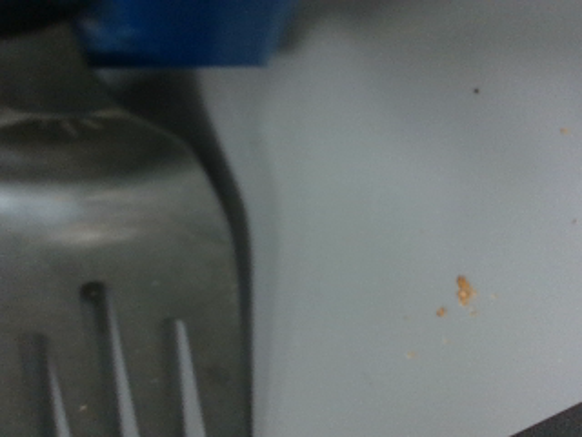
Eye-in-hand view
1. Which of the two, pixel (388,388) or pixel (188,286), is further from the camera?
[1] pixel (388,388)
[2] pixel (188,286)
[1]
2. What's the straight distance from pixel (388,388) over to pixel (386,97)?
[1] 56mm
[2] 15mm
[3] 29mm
[1]
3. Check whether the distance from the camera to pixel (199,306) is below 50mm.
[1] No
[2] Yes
[1]
